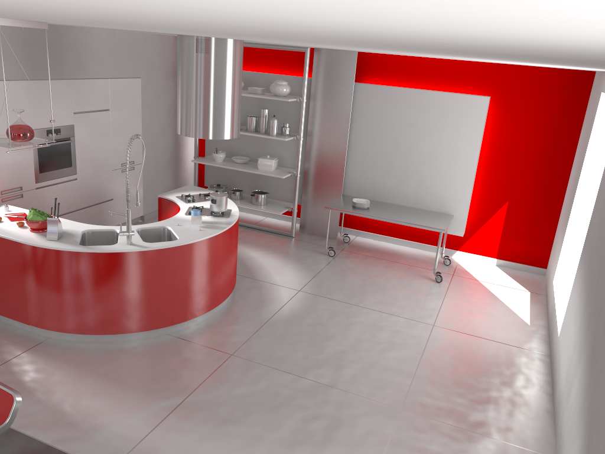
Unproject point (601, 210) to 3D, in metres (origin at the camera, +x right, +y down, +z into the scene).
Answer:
(2.26, -0.12, 3.97)

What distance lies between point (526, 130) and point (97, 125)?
17.5ft

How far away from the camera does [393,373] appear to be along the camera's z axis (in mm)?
4490

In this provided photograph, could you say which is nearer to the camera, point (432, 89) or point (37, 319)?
point (37, 319)

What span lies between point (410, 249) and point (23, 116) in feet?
16.7

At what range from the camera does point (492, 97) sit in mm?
6614

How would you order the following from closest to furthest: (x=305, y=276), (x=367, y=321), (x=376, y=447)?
(x=376, y=447)
(x=367, y=321)
(x=305, y=276)

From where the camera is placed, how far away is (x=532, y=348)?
16.7ft

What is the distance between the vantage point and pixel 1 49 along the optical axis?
3956 mm

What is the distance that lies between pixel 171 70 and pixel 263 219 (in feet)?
8.50

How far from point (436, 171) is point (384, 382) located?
3359mm

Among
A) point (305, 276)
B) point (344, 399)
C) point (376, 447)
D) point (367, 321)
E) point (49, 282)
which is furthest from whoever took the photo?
point (305, 276)

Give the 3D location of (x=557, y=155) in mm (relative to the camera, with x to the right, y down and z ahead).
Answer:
(3164, -884, 6502)

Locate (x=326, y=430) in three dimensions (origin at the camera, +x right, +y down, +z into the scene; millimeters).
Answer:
(171, 1453, 3752)

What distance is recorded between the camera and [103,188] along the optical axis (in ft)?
22.2

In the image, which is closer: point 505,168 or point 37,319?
point 37,319

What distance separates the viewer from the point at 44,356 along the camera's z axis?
4.31 meters

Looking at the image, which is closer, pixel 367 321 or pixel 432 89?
pixel 367 321

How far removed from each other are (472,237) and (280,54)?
3.75 metres

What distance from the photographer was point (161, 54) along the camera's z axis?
7325 mm

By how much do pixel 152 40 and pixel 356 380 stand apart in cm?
530

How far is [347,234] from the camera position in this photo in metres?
7.47

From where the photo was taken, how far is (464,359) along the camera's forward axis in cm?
481
